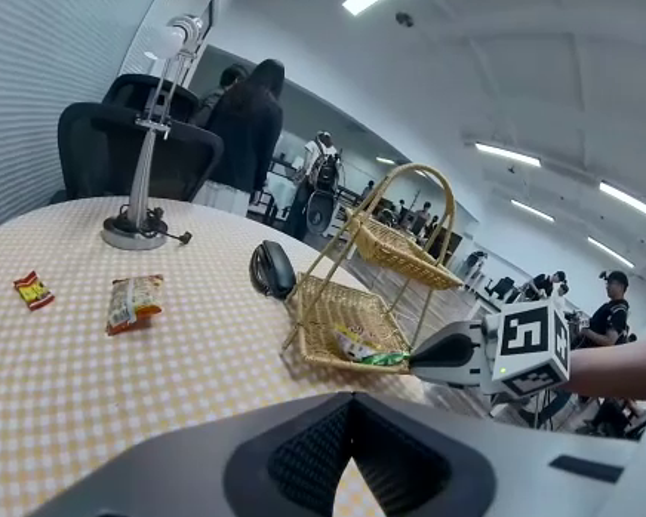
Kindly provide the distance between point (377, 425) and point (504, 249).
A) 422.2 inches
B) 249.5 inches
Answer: B
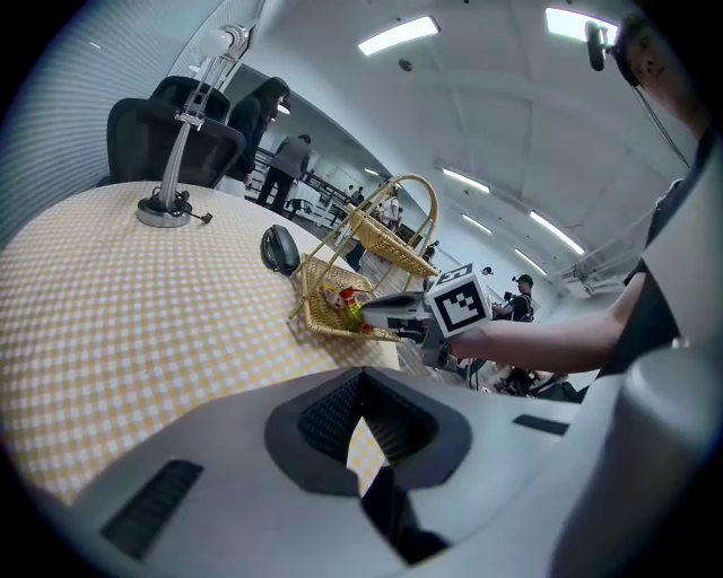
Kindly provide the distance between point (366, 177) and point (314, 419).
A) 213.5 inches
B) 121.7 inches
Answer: A
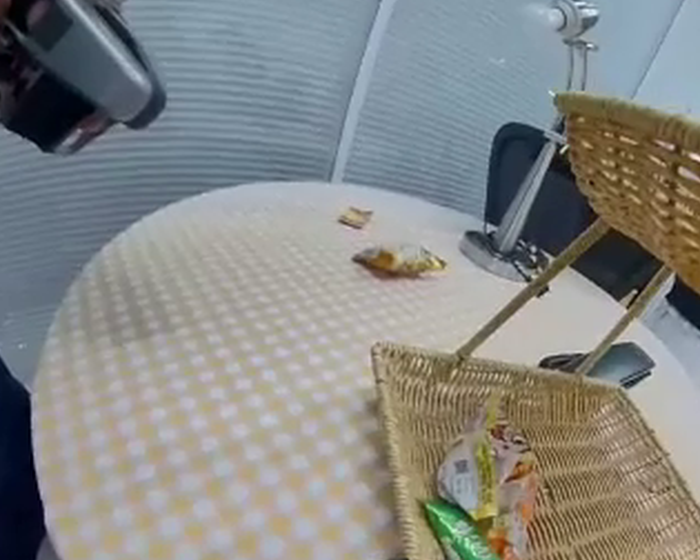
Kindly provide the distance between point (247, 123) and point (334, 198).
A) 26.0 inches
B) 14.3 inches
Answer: B
